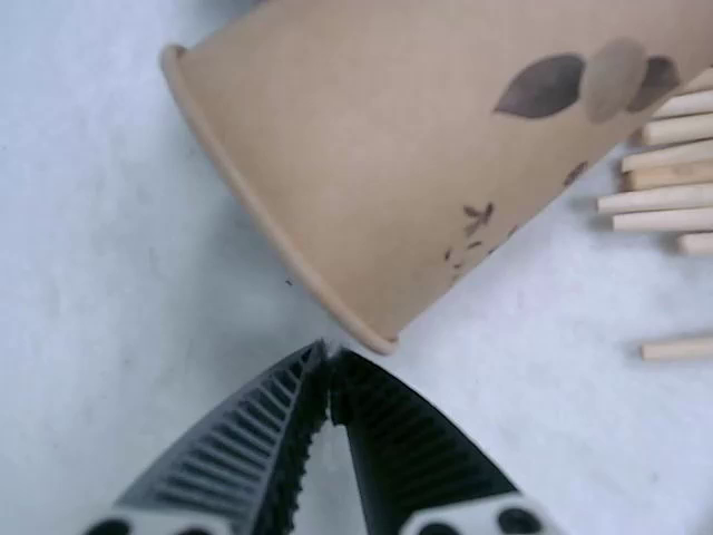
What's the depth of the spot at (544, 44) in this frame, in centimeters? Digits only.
7.6
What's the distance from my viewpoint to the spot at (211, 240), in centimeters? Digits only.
14.2
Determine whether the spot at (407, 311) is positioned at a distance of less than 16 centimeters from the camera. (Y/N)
Y
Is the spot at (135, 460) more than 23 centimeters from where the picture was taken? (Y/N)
N
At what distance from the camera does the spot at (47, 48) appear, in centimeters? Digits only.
15.6
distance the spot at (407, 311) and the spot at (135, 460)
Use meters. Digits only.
0.101
